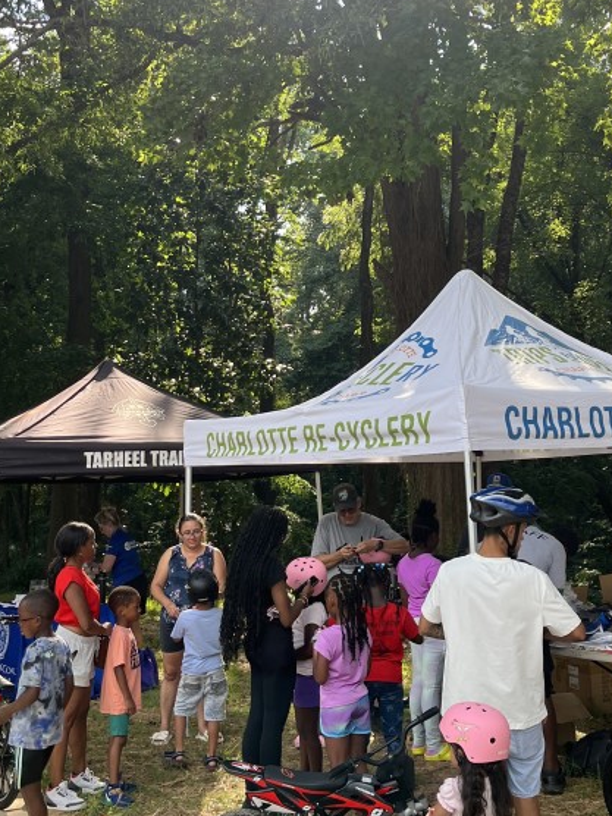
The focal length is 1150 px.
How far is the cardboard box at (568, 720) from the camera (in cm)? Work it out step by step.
Opposite edges: (557, 691), (565, 745)
Real size ≈ 37.5 cm
Size in pixels = √((565 − 557)² + (745 − 691)²) = 55 px
Depth = focal length × real size ÷ size in pixels = 1150 × 37.5 ÷ 55 = 784.1 cm
